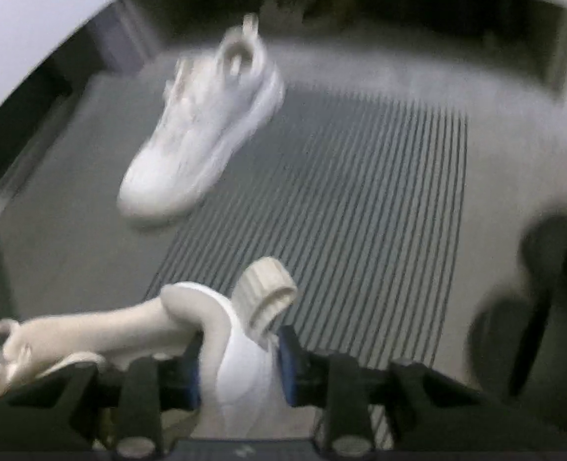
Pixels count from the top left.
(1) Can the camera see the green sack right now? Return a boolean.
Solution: false
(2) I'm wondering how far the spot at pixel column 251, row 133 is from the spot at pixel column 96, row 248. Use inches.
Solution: approx. 9.4 inches
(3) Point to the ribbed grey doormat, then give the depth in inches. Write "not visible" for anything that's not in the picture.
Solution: column 349, row 222, 14.5 inches
